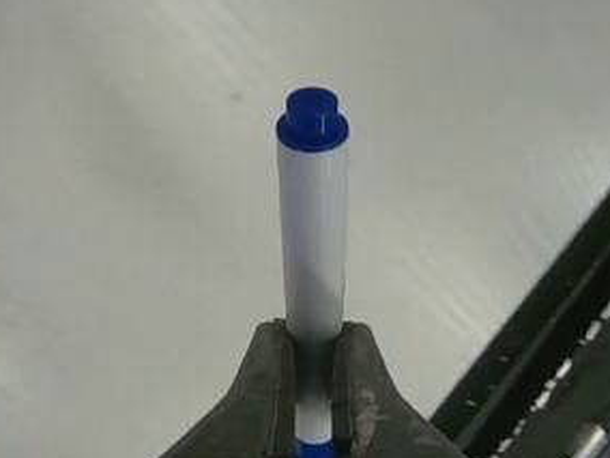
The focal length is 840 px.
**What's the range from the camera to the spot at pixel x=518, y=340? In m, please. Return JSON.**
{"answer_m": 0.347}

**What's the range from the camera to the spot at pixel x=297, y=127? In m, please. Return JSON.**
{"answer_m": 0.108}

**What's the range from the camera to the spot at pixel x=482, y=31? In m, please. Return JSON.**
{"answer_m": 0.276}

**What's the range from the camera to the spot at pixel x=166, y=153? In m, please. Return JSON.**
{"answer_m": 0.234}

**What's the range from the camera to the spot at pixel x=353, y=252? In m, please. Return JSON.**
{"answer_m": 0.278}

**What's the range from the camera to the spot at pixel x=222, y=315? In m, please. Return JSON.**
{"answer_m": 0.259}

